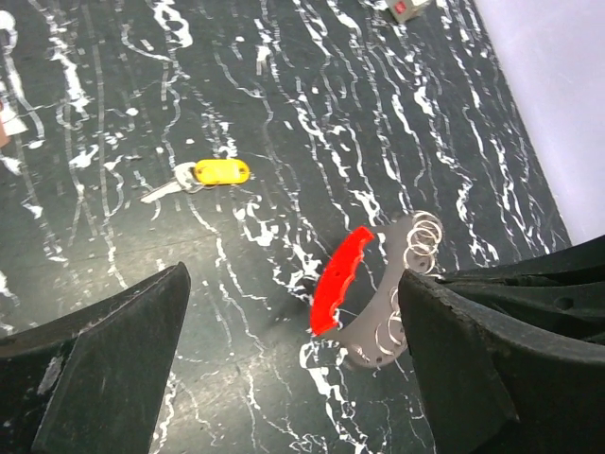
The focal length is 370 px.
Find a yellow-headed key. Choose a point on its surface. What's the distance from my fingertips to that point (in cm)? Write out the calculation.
Where the fingertips would meet: at (291, 276), depth ≈ 14.9 cm
Yellow-headed key: at (211, 172), depth ≈ 30.8 cm
Forward = object depth − fingertip depth = 30.8 − 14.9 = 15.9 cm
Right of the fingertips ≈ -6.8 cm
Down from the fingertips ≈ -6.6 cm
Straight-line distance = √(forward² + right² + down²) = √(15.9² + (-6.8)² + (-6.6)²) = 18.5 cm
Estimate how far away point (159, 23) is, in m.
0.319
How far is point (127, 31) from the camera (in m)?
0.302
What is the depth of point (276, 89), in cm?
36.7
